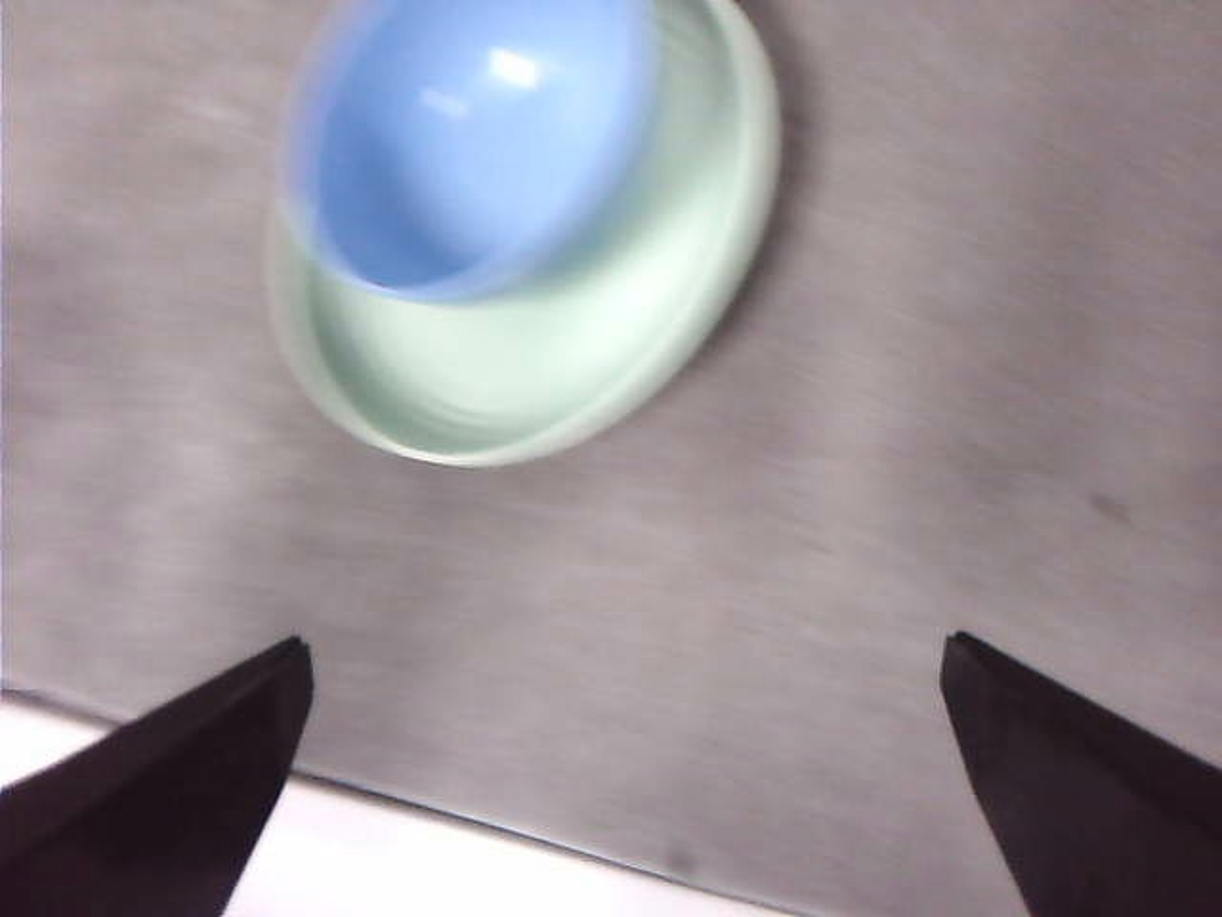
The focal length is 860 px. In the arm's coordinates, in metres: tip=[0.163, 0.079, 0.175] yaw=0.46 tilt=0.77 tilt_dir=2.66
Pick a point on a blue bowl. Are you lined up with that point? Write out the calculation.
Blue bowl: at (464, 132)
Where the gripper would land if lowered vertically: (881, 661)
Offset right in the picture: about -0.147 m
Offset up in the picture: about 0.205 m
Picture right, in the arm's axes = (cos(yaw), sin(yaw)) = (cos(0.46), sin(0.46)) = (0.896, 0.444)
Picture up, in the arm's axes = (-sin(yaw), cos(yaw)) = (-0.444, 0.896)
Move = offset right * picture right + offset up * picture up = -0.147 * (0.896, 0.444) + 0.205 * (-0.444, 0.896) = (-0.223, 0.118) m
New position = tip + move = (0.163, 0.079) + (-0.223, 0.118) = (-0.060, 0.197) m
Distance to move = sqrt((-0.223)^2 + 0.118^2) = 0.252 m
Lined up (within 0.02 m)? 0.252 >= 0.02, so no
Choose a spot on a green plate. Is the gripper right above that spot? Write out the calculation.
Green plate: at (499, 381)
Where the gripper would land if lowered vertically: (881, 661)
Offset right in the picture: about -0.129 m
Offset up in the picture: about 0.098 m
Picture right, in the arm's axes = (cos(yaw), sin(yaw)) = (cos(0.46), sin(0.46)) = (0.896, 0.444)
Picture up, in the arm's axes = (-sin(yaw), cos(yaw)) = (-0.444, 0.896)
Move = offset right * picture right + offset up * picture up = -0.129 * (0.896, 0.444) + 0.098 * (-0.444, 0.896) = (-0.159, 0.031) m
New position = tip + move = (0.163, 0.079) + (-0.159, 0.031) = (0.004, 0.110) m
Distance to move = sqrt((-0.159)^2 + 0.031^2) = 0.162 m
Lined up (within 0.02 m)? 0.162 >= 0.02, so no
